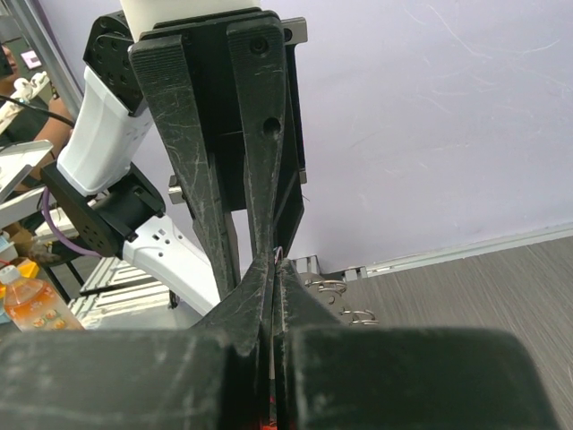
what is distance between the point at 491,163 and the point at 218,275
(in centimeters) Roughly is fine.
They're about 65 cm apart.
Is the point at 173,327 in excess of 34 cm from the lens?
yes
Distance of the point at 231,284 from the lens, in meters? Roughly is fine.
It's about 0.16 m away.
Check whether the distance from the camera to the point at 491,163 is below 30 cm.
no
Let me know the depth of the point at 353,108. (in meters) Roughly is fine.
Roughly 0.63 m from the viewpoint.
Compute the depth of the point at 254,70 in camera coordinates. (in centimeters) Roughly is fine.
Estimated at 16 cm.
